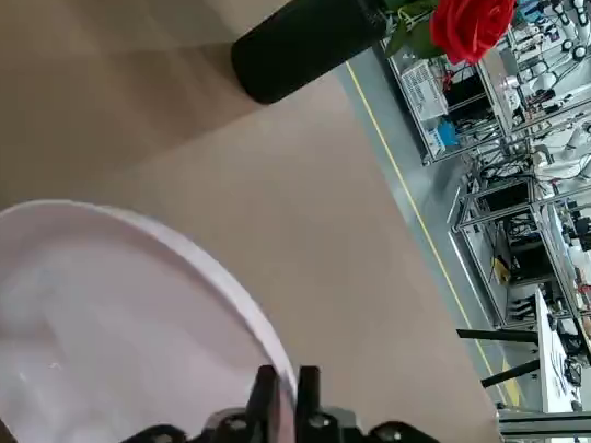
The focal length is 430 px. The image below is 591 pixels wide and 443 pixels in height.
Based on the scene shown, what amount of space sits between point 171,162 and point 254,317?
310 mm

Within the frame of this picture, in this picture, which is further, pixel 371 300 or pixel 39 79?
pixel 371 300

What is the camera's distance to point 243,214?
491 mm

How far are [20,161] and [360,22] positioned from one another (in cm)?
35.7

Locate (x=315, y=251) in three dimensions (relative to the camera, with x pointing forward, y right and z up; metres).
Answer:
(0.585, 0.028, -0.041)

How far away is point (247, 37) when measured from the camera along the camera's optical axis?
0.55 metres

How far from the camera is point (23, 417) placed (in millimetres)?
213

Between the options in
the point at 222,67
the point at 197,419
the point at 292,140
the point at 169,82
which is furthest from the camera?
the point at 292,140

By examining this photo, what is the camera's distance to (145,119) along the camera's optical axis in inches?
16.53

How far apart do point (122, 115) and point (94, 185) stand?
3.19 inches

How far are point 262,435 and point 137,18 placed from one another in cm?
46.0

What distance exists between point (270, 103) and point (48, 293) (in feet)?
1.46

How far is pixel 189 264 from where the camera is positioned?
15.4 centimetres

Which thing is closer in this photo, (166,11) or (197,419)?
(197,419)

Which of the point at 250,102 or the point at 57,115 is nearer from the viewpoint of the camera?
the point at 57,115

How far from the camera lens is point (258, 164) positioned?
542 millimetres

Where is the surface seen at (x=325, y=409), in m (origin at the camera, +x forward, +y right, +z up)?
(0.118, 0.009, -0.054)

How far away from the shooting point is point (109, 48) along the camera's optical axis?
41.3 cm

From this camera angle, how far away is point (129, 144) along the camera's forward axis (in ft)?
1.30

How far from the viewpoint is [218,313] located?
0.578 feet

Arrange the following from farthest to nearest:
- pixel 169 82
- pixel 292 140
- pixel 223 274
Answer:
pixel 292 140, pixel 169 82, pixel 223 274

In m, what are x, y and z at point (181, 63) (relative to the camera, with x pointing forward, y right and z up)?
(0.485, -0.128, 0.176)

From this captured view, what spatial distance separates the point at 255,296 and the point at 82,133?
228mm
